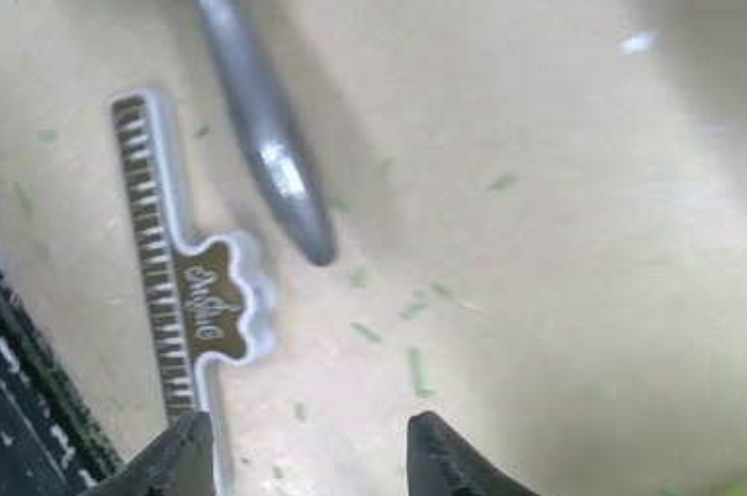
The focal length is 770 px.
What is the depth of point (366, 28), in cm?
25.6
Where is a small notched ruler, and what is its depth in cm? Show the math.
Position in the image: (210, 293)
Endpoints: (146, 300), (266, 279)
Size in the image = √((266 - 146)² + (300 - 279)²) = 122 px
True size ≈ 4.4 cm
Depth = focal length × true size / size in the image = 770 × 4.4 / 122 = 27.8 cm
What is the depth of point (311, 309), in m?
0.275
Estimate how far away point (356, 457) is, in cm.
28.3
